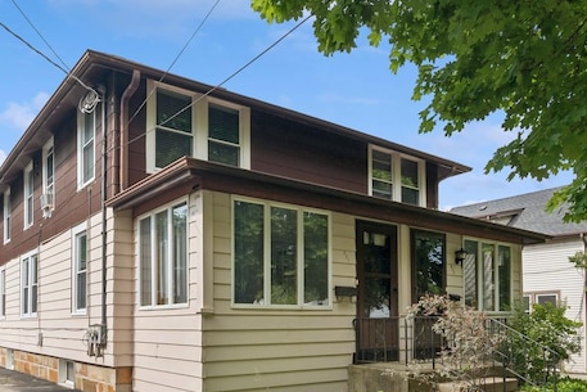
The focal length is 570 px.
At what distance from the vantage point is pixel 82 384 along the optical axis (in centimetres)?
1014

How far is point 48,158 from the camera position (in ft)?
43.2

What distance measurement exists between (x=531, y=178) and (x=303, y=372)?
4563 millimetres

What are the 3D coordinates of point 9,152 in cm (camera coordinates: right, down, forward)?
(-712, -109, 1422)

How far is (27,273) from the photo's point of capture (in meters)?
14.4

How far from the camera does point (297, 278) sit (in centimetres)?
836

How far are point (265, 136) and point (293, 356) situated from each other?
4673mm

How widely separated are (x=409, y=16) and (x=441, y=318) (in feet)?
15.9

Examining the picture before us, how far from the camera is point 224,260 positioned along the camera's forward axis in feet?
24.8

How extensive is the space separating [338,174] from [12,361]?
423 inches

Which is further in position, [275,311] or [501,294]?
[501,294]

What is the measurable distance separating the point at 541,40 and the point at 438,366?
199 inches

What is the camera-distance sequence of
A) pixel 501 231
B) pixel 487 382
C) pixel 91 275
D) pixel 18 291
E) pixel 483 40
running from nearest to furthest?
pixel 483 40
pixel 487 382
pixel 91 275
pixel 501 231
pixel 18 291

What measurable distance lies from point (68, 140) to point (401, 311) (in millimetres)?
7467

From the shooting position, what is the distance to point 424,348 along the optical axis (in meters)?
9.90

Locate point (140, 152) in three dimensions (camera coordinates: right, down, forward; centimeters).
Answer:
(-253, -72, 942)

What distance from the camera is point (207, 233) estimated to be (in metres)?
7.38

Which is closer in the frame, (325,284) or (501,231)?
(325,284)

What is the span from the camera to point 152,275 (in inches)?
343

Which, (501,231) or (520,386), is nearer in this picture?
(520,386)

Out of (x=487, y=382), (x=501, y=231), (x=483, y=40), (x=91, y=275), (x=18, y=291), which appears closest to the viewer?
(x=483, y=40)

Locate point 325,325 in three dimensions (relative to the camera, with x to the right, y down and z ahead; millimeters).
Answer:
(486, 1966, 8526)

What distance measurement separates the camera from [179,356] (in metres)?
7.58
